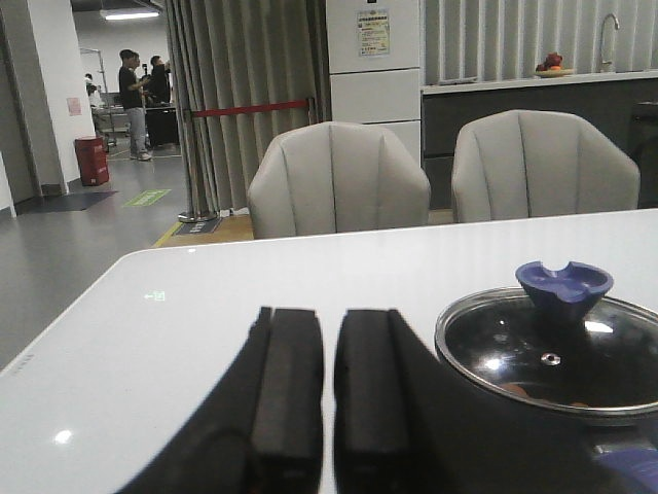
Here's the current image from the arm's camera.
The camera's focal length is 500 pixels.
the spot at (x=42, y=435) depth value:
43 centimeters.
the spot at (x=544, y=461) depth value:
7 centimeters.
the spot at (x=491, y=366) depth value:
34 centimeters.
